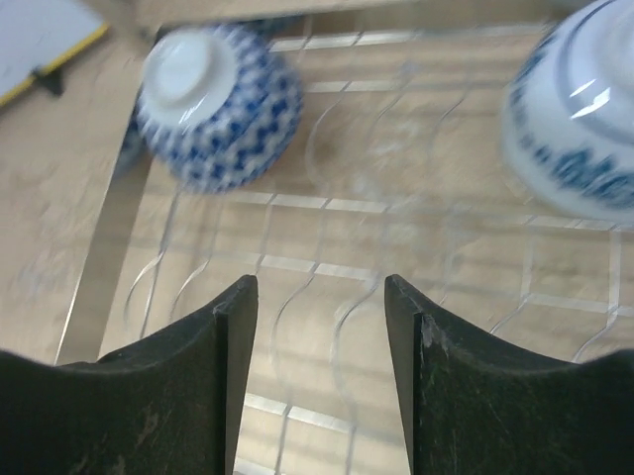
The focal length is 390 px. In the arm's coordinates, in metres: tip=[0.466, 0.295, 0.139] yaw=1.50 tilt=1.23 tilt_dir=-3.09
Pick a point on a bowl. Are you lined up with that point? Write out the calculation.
Bowl: at (219, 104)
Spot straight below the gripper: (380, 320)
Gap right in the image ≈ -0.069 m
Gap up in the image ≈ 0.115 m
Image right, in the arm's axes = (cos(yaw), sin(yaw)) = (cos(1.50), sin(1.50)) = (0.071, 0.997)
Image up, in the arm's axes = (-sin(yaw), cos(yaw)) = (-0.997, 0.071)
Move = gap right * image right + gap up * image up = -0.069 * (0.071, 0.997) + 0.115 * (-0.997, 0.071) = (-0.120, -0.061) m
Goal = tip + move = (0.466, 0.295) + (-0.120, -0.061) = (0.346, 0.234) m
Distance to move = sqrt((-0.120)^2 + (-0.061)^2) = 0.135 m
Lined up (within 0.02 m)? 0.135 >= 0.02, so no
